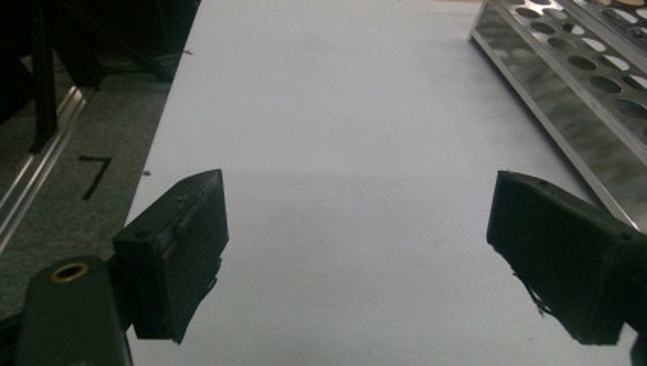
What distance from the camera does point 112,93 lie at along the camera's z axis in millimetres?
1243

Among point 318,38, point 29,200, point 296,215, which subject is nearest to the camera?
point 296,215

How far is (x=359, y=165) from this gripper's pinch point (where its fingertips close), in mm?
90

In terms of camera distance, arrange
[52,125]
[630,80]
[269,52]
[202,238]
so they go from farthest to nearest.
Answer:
[52,125] → [269,52] → [630,80] → [202,238]

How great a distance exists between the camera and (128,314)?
6.5 centimetres

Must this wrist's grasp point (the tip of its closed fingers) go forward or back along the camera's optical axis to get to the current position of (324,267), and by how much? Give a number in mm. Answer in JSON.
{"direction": "forward", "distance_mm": 44}

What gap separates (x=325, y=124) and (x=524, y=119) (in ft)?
0.487

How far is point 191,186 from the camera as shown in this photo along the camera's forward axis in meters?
0.083

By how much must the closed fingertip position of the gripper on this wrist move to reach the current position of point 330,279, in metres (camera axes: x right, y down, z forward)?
(-0.007, 0.042, 0.040)

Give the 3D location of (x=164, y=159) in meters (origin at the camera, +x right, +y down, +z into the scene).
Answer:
(-0.091, -0.014, 0.189)

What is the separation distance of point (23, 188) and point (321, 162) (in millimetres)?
1142

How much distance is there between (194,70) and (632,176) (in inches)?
11.23

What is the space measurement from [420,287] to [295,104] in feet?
0.472

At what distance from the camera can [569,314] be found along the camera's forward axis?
0.237 feet

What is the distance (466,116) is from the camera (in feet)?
0.783

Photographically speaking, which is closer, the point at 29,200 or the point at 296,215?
the point at 296,215

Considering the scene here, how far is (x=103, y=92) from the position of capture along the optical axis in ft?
4.091

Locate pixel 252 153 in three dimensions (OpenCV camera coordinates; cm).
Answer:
(-4.2, -1.8, 19.8)

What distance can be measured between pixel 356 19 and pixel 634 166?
0.816 ft

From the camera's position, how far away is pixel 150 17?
3.962 feet

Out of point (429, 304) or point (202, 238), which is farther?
point (429, 304)

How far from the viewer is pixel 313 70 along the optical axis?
0.258m

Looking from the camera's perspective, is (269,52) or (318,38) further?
(318,38)

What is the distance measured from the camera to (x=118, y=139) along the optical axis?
1.097m

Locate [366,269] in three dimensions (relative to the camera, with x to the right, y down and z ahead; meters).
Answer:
(0.021, 0.041, 0.157)

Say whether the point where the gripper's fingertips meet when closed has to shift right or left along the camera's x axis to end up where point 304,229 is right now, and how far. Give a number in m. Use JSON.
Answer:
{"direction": "left", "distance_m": 0.019}

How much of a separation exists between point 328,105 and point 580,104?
0.161 meters
